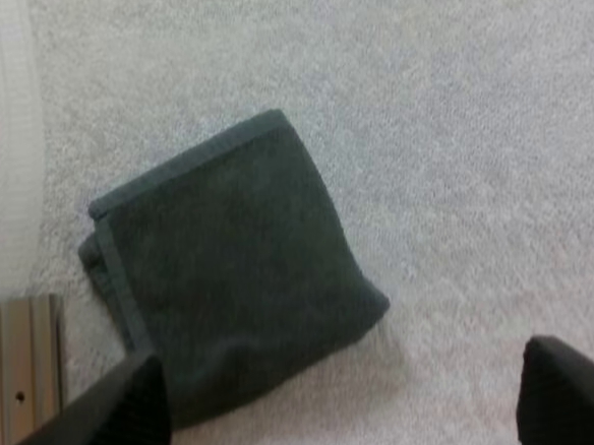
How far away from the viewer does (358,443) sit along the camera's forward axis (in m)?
0.350

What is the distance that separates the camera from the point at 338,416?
354 millimetres

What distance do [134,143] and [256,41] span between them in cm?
10.4

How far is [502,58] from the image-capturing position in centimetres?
39.2

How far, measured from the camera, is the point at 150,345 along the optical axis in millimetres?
353

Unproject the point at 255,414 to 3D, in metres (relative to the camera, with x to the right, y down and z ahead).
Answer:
(-0.024, 0.111, 0.359)

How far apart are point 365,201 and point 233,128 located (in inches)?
3.62

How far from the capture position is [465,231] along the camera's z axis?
0.371m

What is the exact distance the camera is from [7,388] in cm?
36.8

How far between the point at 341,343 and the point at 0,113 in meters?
0.271

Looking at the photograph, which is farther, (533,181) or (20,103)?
(20,103)

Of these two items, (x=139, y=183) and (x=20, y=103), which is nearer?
(x=139, y=183)

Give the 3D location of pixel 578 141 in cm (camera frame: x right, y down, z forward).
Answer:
(17.1, -4.9, 37.5)

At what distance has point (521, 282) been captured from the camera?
0.360 metres

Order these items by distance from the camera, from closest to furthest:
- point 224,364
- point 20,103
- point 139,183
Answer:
point 224,364 < point 139,183 < point 20,103

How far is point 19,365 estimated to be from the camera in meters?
0.369

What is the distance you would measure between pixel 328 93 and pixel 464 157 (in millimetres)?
96
